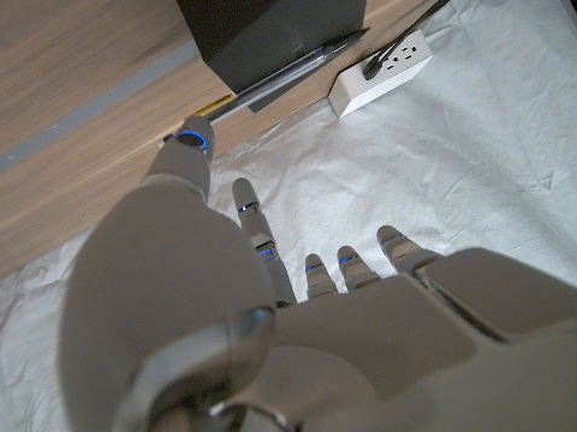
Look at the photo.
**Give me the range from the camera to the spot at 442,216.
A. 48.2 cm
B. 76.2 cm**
A

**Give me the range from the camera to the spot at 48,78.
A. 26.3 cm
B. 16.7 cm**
B

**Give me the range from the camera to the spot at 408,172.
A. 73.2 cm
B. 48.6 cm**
B

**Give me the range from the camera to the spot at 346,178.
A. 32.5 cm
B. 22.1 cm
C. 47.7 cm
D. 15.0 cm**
C

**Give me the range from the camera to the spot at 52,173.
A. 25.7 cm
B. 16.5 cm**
A

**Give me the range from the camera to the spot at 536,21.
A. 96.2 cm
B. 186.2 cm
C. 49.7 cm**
C

